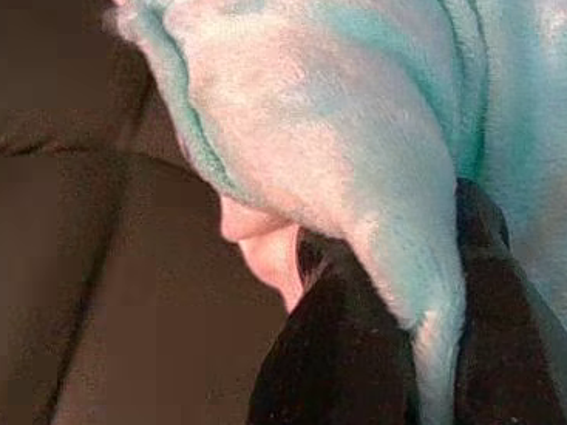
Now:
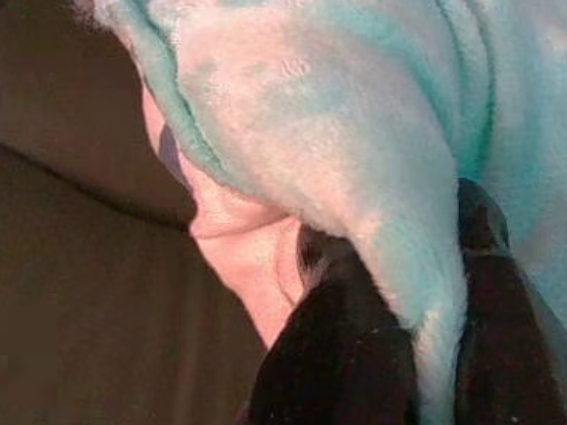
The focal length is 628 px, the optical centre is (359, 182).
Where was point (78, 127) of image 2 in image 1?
hidden
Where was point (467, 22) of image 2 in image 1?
moved
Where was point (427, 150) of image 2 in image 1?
moved
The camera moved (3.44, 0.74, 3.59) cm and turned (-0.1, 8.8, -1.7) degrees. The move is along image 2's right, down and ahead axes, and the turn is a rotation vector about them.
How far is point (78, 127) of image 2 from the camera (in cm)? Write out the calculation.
Match in image 1: hidden, so can't triangulate
Depth ≈ 44.1 cm
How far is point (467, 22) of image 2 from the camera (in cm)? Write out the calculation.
Match in image 1: it moved, so can't triangulate
Depth ≈ 11.3 cm
